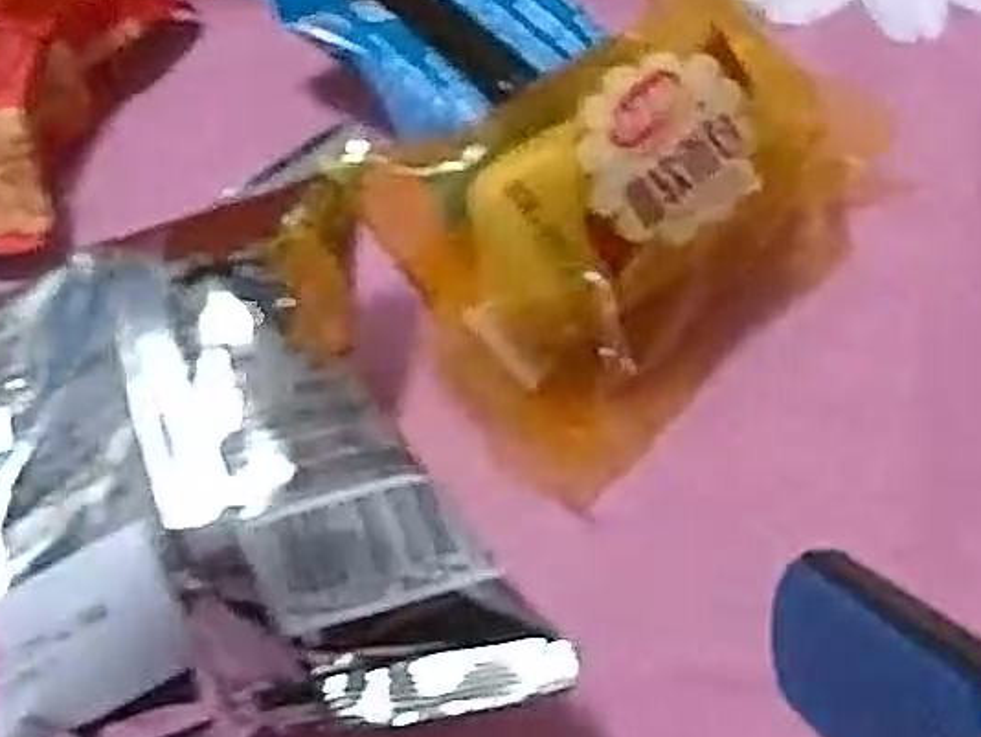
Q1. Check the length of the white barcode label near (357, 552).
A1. Roughly 0.030 metres at its longest.

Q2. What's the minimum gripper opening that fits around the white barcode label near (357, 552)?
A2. It measures about 0.019 metres.

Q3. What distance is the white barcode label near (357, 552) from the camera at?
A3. About 0.197 metres.

